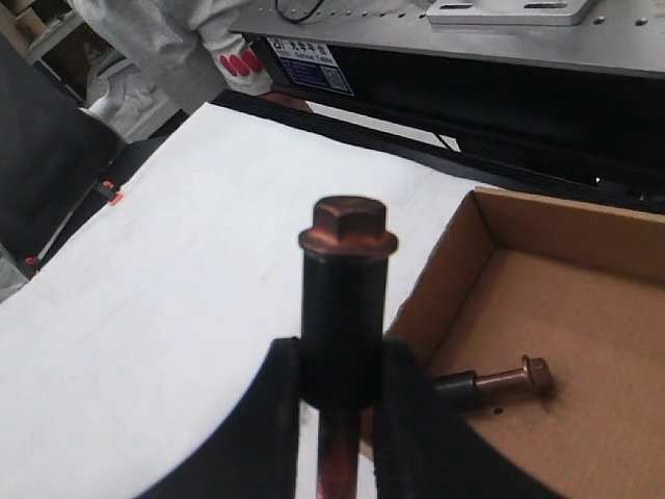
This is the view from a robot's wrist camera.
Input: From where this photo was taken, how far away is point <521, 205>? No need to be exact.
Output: Maybe 26cm.
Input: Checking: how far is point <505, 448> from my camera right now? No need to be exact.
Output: About 23cm from the camera.
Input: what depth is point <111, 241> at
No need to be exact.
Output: Close to 54cm.
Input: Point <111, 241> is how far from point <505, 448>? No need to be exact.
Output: Best guess: 45cm.
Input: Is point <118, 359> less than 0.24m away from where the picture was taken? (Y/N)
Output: N
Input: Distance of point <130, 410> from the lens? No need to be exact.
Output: Approximately 37cm.
